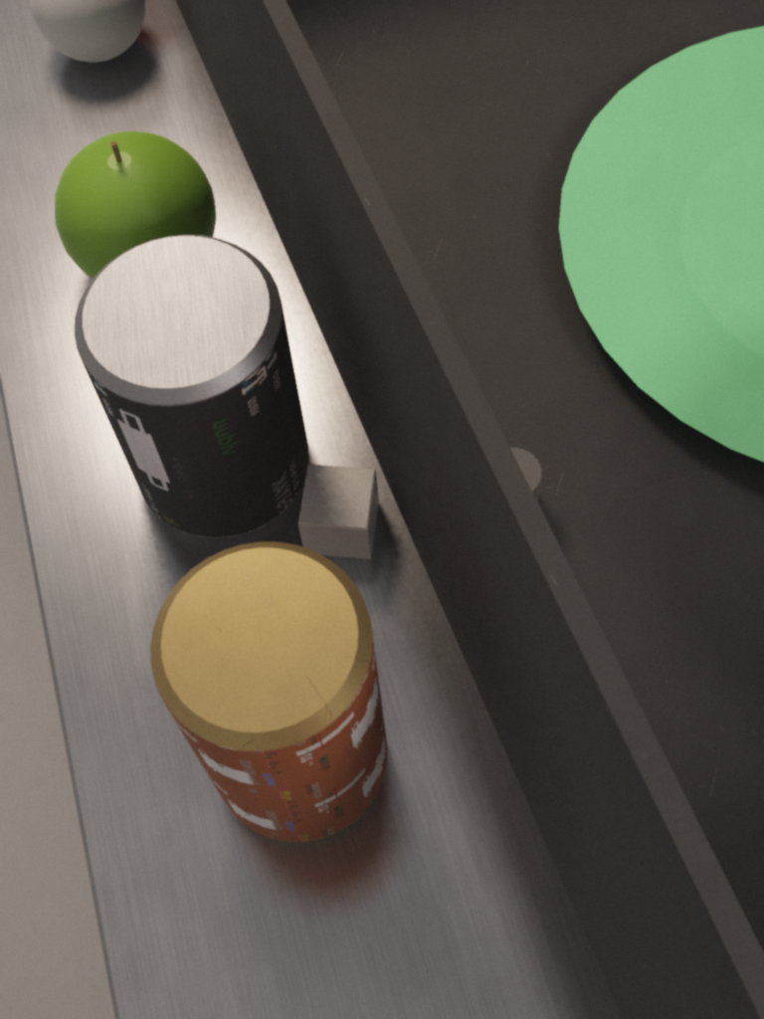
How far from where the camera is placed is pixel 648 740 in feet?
0.961

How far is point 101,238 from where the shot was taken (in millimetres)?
526

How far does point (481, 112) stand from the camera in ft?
2.020

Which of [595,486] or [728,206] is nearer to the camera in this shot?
[595,486]

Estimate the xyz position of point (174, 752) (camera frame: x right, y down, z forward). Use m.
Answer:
(-0.079, 0.093, 0.472)

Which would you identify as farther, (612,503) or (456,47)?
(456,47)

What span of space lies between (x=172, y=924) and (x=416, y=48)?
444mm

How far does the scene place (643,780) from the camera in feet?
0.951

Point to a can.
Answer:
[197, 382]

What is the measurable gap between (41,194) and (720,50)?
34.2 centimetres

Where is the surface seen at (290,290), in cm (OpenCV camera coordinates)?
(-4.2, -10.2, 57.3)

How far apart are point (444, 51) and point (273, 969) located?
0.453 m

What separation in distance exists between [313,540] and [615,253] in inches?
7.63

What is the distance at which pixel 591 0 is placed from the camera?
2.132ft

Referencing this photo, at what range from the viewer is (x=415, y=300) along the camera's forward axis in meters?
0.356

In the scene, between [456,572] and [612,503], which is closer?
[456,572]

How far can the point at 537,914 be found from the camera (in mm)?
439

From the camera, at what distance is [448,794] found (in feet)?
1.510
